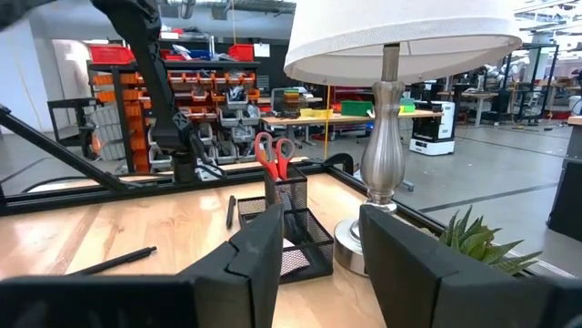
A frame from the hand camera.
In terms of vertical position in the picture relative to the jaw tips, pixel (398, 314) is further down.
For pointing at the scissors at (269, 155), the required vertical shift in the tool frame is down.
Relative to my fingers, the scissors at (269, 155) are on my left.
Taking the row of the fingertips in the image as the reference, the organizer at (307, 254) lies below it.
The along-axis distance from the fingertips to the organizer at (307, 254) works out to 21.8 cm.
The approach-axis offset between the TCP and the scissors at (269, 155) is 40.4 cm.
